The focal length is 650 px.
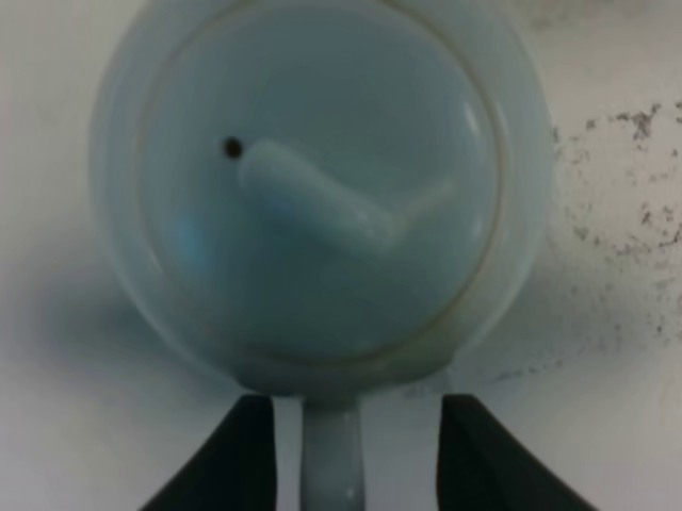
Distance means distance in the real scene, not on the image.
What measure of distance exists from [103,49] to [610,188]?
0.125 meters

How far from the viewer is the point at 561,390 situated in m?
0.168

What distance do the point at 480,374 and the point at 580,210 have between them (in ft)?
0.160

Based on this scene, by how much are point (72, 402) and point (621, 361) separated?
0.144 metres

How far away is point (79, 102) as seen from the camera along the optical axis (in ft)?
0.517

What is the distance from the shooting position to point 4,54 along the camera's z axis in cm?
15.6

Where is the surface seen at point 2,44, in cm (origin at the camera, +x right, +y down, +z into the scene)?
(-8.1, -5.0, 15.5)

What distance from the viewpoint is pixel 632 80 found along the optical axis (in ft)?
0.500

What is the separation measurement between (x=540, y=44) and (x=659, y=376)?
3.48 inches

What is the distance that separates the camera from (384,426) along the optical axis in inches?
6.81

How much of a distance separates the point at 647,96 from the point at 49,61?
141mm

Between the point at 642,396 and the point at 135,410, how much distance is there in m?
0.132

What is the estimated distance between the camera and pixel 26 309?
0.554ft

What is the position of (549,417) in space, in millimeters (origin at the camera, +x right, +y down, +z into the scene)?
(54, 43, 170)

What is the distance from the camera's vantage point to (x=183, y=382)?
0.172m

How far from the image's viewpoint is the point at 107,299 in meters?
0.168

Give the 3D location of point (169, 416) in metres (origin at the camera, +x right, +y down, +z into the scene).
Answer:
(-0.046, 0.043, 0.174)

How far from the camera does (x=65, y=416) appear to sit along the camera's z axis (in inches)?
6.90
